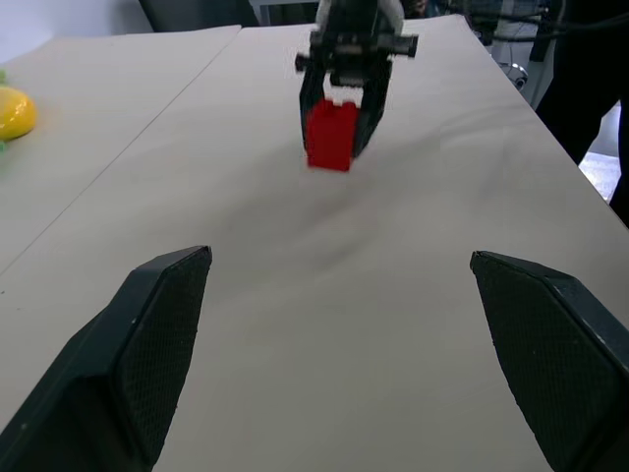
Estimate the distance from the camera to the surface at (512, 284). (Unit: inches) Digits only. 3.3
The red cube seen at (329, 136) — depth (inches)? Digits only. 10.3
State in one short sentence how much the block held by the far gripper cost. I can't tell the block's price from the photo.
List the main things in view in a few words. Table, red block, black grippers, yellow object, cables
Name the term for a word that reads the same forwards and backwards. A palindrome
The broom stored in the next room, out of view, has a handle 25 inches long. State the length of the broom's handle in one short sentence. The broom's handle is 25 inches long.
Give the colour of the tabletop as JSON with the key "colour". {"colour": "white"}
